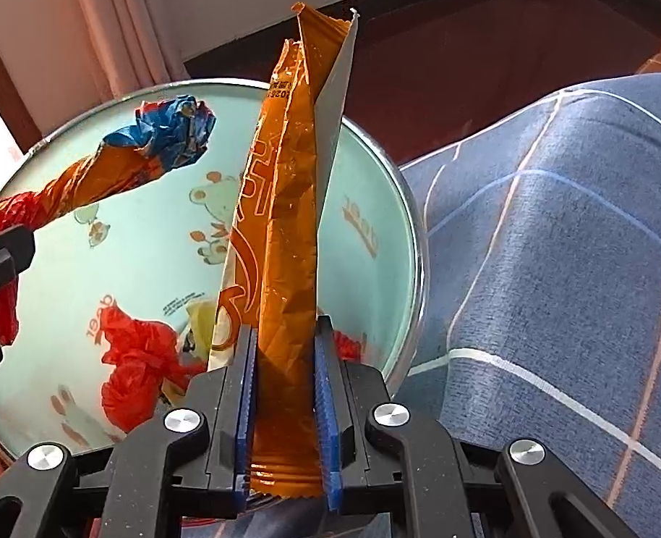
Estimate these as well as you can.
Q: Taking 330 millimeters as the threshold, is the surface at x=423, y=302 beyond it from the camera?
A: No.
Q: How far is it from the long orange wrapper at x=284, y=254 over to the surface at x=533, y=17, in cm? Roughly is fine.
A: I get 194 centimeters.
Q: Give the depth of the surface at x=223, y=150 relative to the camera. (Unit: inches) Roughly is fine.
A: It's about 11 inches away.
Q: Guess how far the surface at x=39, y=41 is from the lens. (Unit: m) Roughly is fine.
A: It's 0.73 meters away.
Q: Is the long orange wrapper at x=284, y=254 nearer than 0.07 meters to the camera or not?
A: No.
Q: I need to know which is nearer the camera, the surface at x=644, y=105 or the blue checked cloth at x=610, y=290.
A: The blue checked cloth at x=610, y=290.
